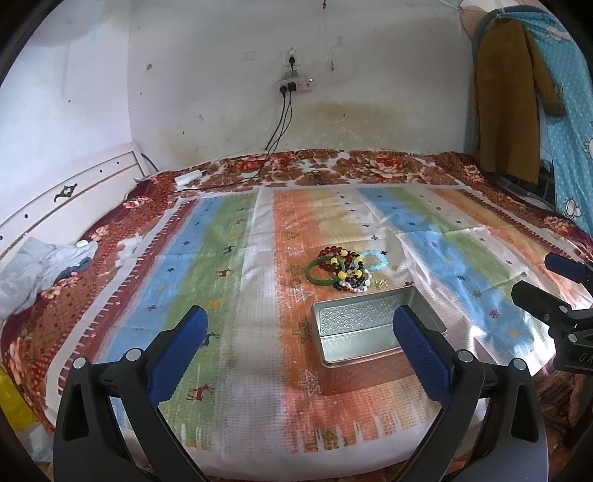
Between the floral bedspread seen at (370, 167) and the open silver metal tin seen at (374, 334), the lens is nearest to the open silver metal tin.
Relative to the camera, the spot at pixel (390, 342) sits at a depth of 27.1 centimeters.
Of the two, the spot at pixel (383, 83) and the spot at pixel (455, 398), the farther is the spot at pixel (383, 83).
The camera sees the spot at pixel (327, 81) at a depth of 92.9 centimeters.
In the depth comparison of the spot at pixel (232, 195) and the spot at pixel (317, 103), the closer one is the spot at pixel (232, 195).
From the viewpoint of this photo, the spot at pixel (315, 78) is 92.0 centimeters away.
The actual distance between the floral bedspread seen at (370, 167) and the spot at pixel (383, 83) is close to 50.3 centimeters.
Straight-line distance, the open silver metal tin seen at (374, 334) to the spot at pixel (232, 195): 71.4 centimeters.
